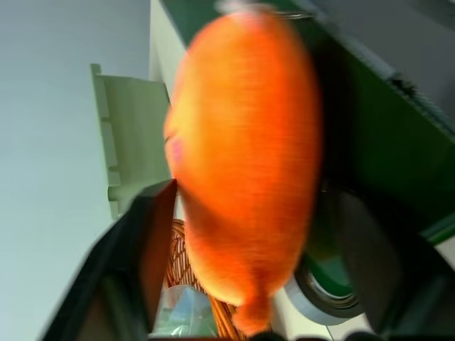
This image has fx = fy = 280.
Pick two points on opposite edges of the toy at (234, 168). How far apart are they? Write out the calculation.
True size ≈ 5.1 cm
Endpoints: (170, 168), (318, 168)
Size in pixels = 318 − 170 = 148 px
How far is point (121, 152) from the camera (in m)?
0.477
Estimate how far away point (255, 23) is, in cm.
8.1
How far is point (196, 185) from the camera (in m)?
0.091
